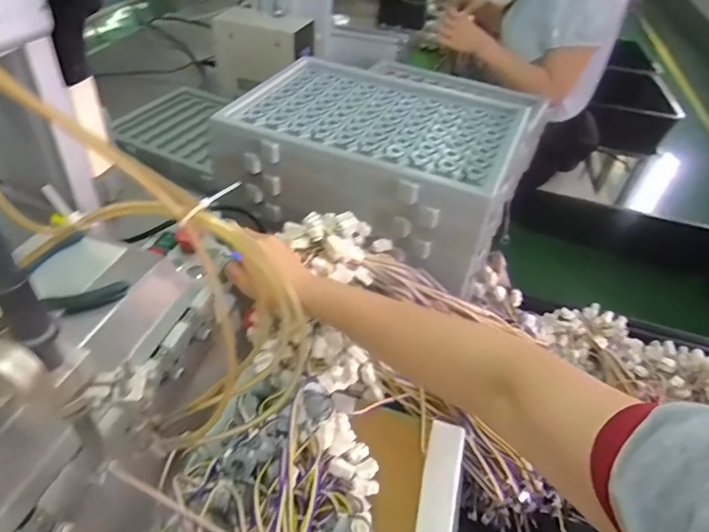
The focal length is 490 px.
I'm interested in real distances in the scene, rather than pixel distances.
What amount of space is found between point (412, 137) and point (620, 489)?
0.526 meters

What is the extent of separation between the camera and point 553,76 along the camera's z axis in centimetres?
123.2

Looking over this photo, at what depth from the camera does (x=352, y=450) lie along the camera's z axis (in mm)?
497

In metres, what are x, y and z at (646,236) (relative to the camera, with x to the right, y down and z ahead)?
(0.799, -0.081, 1.392)

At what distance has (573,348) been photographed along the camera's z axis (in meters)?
0.872

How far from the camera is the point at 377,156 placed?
650mm

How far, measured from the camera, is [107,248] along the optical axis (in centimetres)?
42.4

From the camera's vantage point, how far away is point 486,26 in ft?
5.007

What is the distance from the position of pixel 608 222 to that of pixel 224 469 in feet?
4.293

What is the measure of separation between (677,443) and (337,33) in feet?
3.887

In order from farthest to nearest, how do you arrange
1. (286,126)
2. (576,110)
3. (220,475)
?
(576,110) > (286,126) > (220,475)

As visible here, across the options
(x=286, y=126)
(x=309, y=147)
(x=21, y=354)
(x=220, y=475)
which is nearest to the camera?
(x=21, y=354)

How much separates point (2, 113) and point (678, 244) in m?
1.510

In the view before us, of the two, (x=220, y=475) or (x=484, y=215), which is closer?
(x=220, y=475)

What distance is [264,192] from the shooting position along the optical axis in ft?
2.302

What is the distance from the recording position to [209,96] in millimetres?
1201

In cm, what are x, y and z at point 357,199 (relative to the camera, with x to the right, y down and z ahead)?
(0.4, -8.8, 64.3)

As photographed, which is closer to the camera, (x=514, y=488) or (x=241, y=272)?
(x=241, y=272)

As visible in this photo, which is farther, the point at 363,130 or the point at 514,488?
the point at 363,130

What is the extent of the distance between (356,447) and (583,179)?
1310 mm

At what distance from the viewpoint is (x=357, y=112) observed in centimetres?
74.1

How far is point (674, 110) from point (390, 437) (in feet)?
6.269

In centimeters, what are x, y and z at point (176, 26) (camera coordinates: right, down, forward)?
(-61.0, -81.7, 162.7)
